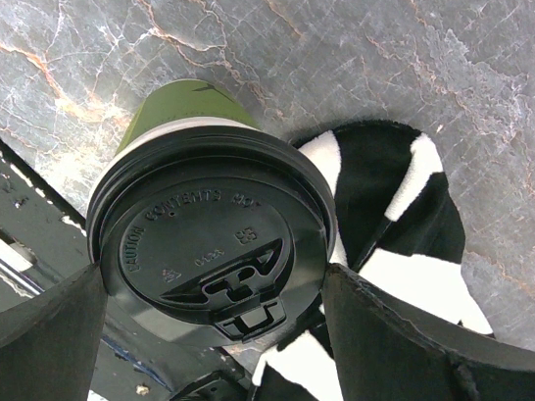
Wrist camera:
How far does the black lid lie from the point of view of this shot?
about 14cm
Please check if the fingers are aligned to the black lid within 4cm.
yes
